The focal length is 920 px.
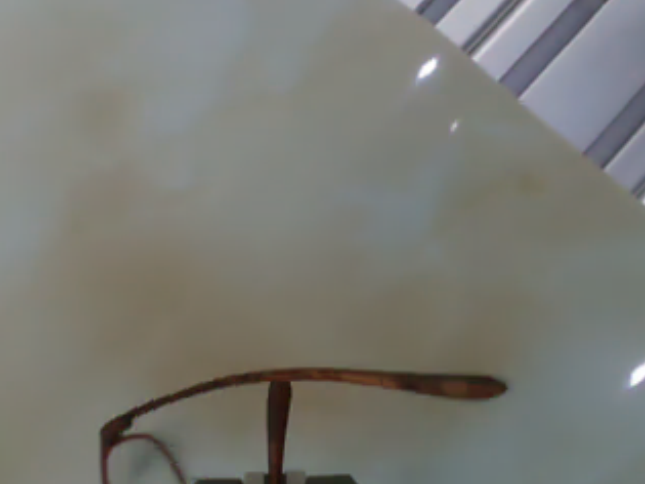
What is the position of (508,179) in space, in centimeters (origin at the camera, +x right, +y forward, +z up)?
(6.6, 33.0, 2.2)

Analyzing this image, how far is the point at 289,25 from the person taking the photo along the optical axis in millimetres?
329

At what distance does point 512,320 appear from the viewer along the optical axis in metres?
0.322

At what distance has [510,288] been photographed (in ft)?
1.062

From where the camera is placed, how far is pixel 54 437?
0.299m

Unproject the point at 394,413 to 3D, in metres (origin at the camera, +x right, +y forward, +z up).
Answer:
(0.024, 0.313, -0.058)

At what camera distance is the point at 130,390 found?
0.996ft

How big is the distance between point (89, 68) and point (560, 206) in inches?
6.76

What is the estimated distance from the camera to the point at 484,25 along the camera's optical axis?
0.339 m

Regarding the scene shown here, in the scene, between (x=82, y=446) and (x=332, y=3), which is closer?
(x=82, y=446)

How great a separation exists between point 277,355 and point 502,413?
0.079 meters

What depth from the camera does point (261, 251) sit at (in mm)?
315

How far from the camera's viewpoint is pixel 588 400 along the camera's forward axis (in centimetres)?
32.1

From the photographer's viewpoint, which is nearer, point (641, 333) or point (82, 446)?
point (82, 446)

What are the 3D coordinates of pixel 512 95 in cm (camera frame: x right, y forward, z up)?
(6.8, 33.5, 5.3)

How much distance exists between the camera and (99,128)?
0.315m

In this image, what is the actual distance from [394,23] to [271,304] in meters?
0.110

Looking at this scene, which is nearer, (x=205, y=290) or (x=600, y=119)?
(x=205, y=290)

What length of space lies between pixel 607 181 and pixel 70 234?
18.9 cm

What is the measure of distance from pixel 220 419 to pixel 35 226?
89 mm

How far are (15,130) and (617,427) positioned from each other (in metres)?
0.228
